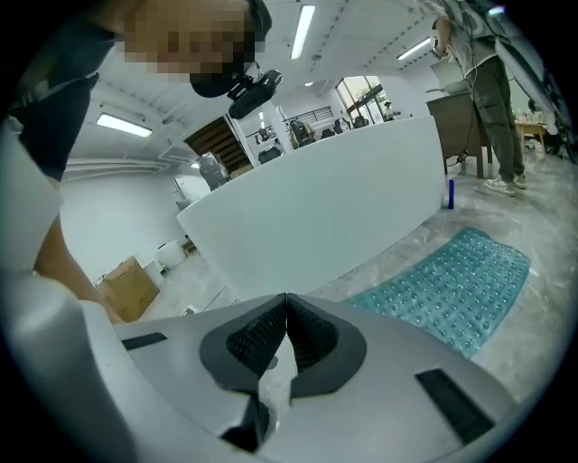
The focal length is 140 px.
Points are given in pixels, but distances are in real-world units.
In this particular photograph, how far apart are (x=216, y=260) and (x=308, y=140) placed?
2.401 metres

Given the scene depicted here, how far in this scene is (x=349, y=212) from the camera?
0.497 m

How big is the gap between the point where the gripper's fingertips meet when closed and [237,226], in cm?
38.2

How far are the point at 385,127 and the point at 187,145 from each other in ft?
15.352

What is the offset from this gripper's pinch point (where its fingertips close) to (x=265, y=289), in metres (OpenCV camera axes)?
(-0.096, 0.207, 0.442)

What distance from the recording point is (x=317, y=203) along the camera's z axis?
0.465 meters

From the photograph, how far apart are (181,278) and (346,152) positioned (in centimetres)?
229.5

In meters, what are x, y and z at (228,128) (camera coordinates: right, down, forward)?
(-1.780, -2.906, 3.248)

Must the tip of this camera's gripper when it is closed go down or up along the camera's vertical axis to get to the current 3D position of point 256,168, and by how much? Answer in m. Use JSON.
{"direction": "up", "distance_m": 0.241}

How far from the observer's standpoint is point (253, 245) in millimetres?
476

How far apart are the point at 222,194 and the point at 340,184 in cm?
40.4

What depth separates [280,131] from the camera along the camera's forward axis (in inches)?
111.10

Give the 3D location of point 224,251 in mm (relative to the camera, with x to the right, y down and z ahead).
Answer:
(-236, 84, 466)

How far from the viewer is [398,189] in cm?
50.2

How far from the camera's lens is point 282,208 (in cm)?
45.0

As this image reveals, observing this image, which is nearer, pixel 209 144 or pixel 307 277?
pixel 307 277

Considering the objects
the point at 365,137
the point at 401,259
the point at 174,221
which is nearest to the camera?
the point at 365,137

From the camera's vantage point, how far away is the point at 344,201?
18.82 inches

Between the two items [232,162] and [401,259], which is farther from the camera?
[232,162]

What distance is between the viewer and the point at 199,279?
1.277 meters

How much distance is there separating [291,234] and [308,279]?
230 mm

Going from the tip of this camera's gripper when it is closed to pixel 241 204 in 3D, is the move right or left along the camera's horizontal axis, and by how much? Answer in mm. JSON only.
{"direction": "left", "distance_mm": 148}

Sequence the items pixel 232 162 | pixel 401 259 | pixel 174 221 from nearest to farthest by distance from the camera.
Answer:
pixel 401 259
pixel 174 221
pixel 232 162

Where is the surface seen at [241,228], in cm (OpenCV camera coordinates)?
(-16.2, -0.2, 44.9)

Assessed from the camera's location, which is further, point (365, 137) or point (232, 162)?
point (232, 162)

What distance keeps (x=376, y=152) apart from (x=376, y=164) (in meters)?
0.047

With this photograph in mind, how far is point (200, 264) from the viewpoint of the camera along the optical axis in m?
1.731
